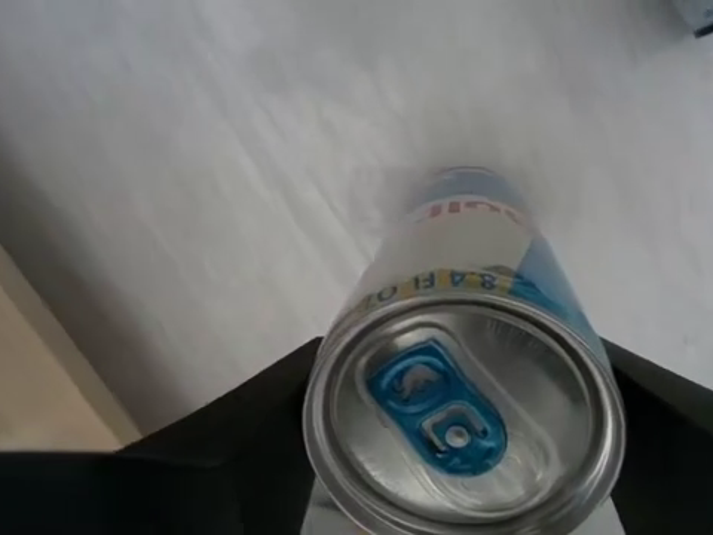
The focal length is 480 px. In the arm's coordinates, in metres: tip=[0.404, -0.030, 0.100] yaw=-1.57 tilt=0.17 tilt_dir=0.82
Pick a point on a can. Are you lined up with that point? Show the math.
Can: at (462, 390)
Where the gripper would land: (446, 355)
Error right in the picture ≈ 0.004 m
Error up in the picture ≈ 0.009 m, ignoring height (the point only appears below the landing spot because of the viewpoint)
Picture right, in the arm's axes = (cos(yaw), sin(yaw)) = (cos(-1.57), sin(-1.57)) = (0.001, -1.000)
Picture up, in the arm's axes = (-sin(yaw), cos(yaw)) = (1.000, 0.001)
Move = error right × picture right + error up × picture up = 0.004 × (0.001, -1.000) + 0.009 × (1.000, 0.001) = (0.009, -0.004) m
Goal = tip + move = (0.404, -0.030) + (0.009, -0.004) = (0.413, -0.034) m
Distance to move = √(0.009² + (-0.004)²) = 0.010 m
Lined up (within 0.02 m)? 0.010 < 0.02, so yes
